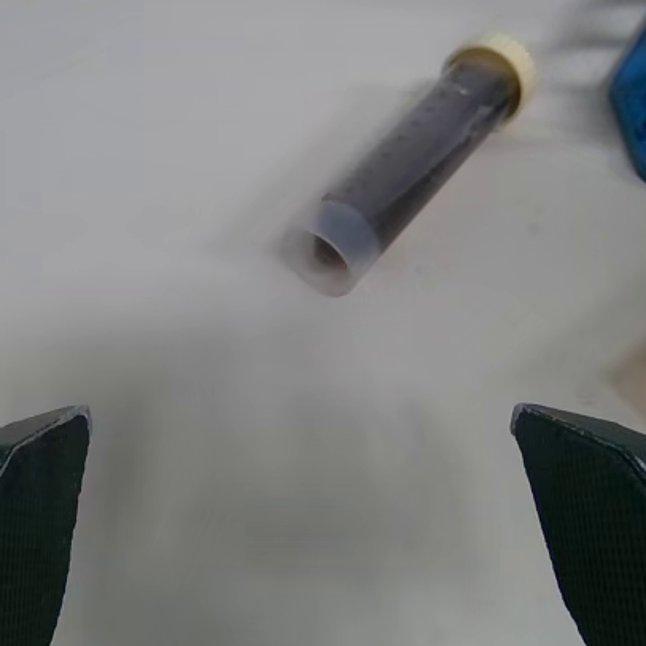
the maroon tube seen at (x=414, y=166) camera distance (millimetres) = 193
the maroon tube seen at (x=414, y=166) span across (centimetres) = 2.4
